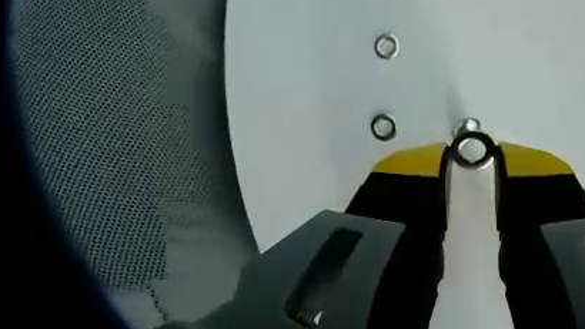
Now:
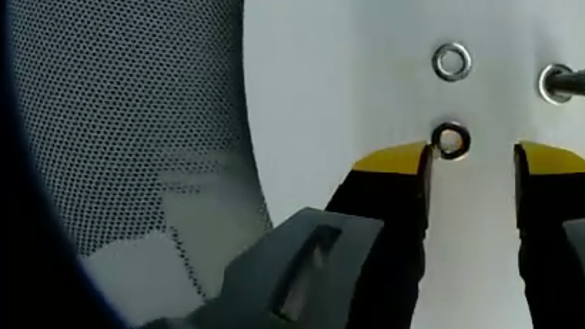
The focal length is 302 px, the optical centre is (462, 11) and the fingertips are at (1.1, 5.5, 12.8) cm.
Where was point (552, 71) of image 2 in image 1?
[461, 127]
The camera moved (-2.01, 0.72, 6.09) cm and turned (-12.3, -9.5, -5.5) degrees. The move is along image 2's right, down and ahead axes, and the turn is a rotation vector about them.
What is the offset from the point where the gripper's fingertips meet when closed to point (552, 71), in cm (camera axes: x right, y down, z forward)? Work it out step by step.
In image 1: (461, 127)
Lens distortion: too large to triangulate
Estimated depth ≈ 14.4 cm
Right of the camera ≈ 4.5 cm
Down from the camera ≈ 3.1 cm
Offset = (right, down, depth) - fingertips = (4.5, 3.1, 14.4) - (1.1, 5.5, 12.8) = (3.4, -2.4, 1.6) cm
Would the fingertips close on that exact spot? no
